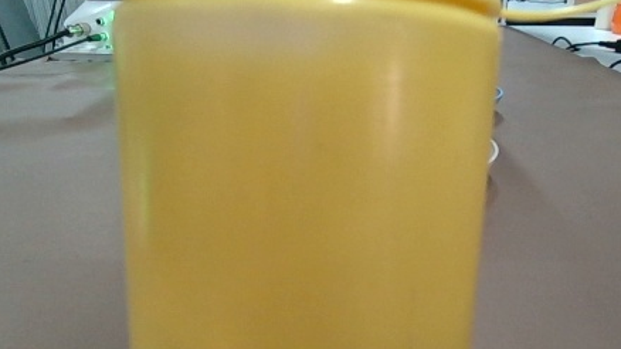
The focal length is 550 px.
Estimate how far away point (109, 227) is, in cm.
41.3
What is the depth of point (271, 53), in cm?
7.1
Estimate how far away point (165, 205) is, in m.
0.079
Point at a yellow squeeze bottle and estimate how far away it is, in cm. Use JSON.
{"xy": [308, 214], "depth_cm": 7.5}
